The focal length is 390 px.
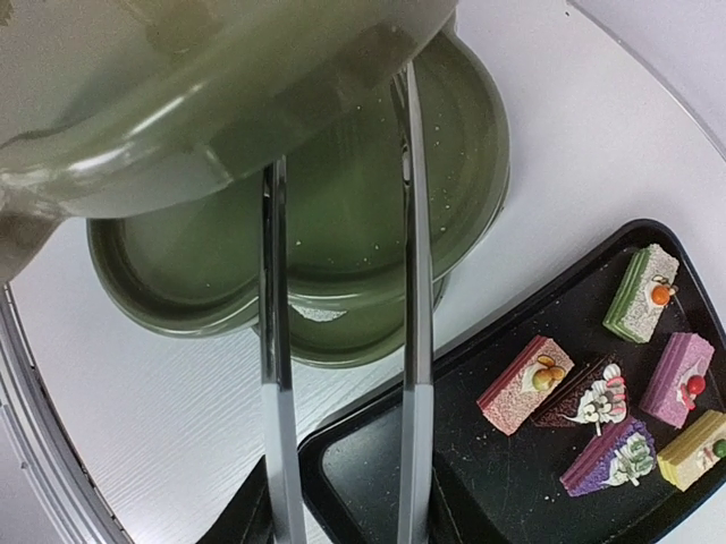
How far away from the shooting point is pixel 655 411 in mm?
209

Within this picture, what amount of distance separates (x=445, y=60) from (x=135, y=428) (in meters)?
0.39

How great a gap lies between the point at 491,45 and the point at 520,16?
54 millimetres

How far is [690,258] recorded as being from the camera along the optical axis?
9.53 inches

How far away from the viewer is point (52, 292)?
1.165ft

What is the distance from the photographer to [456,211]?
14.3cm

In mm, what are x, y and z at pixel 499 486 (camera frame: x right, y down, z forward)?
(109, 162, 251)

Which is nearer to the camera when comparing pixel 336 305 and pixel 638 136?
pixel 336 305

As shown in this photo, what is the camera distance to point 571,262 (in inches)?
10.38

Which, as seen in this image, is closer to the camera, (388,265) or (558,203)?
(388,265)

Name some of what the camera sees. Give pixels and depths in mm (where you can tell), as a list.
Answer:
- black rectangular tray [478,487]
- table [148,430]: 311 mm

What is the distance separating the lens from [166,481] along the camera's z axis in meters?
0.30

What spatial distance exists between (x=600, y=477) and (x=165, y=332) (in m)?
0.29

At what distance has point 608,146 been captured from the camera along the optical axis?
266 mm

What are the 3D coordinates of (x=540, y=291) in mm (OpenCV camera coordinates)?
(125, 13, 242)

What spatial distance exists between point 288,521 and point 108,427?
36.6 cm

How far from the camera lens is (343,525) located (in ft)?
0.85

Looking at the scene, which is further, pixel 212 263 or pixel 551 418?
pixel 551 418
